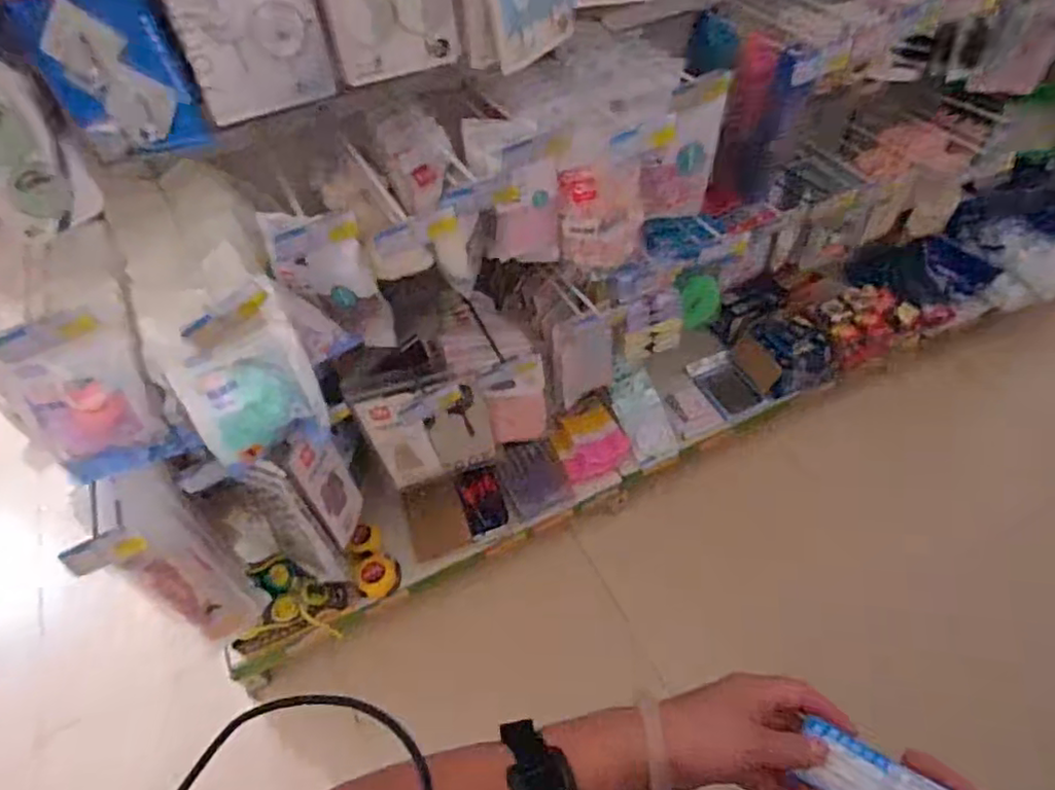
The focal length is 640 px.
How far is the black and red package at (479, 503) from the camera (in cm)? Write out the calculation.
Edge pixels: (472, 468), (492, 533)
Actual size ≈ 14.4 cm
Size in the image = √((492 − 472)² + (533 − 468)²) = 68 px
Depth = focal length × actual size / size in the image = 640 × 14.4 / 68 = 135.5 cm
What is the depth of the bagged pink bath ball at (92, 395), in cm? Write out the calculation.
Edge pixels: (0, 348), (200, 446)
Actual size ≈ 28.3 cm
Size in the image = √((200 − 0)² + (446 − 348)²) = 223 px
Depth = focal length × actual size / size in the image = 640 × 28.3 / 223 = 81.2 cm
